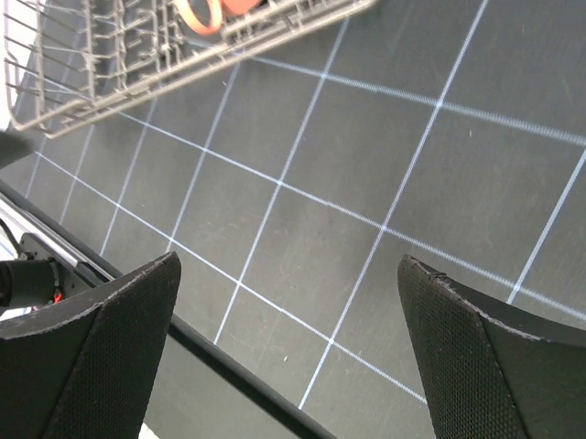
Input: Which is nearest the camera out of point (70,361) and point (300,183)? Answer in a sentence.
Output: In the depth comparison of point (70,361) and point (300,183), the closer one is point (70,361).
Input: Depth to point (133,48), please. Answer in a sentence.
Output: The distance from the camera to point (133,48) is 45.3 cm.
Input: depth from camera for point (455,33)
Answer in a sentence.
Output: The depth of point (455,33) is 28.4 cm.
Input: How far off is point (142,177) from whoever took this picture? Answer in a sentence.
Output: From the viewpoint of this photo, point (142,177) is 43.6 cm away.
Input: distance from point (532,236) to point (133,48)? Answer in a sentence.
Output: The distance separating point (532,236) and point (133,48) is roughly 48.3 cm.
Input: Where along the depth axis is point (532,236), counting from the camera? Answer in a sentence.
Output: Looking through the camera, point (532,236) is about 25.0 cm away.
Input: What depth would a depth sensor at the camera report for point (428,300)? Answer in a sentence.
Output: Measured from the camera, point (428,300) is 11.8 cm away.
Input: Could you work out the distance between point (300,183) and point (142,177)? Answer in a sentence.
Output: The Euclidean distance from point (300,183) to point (142,177) measures 21.6 cm.
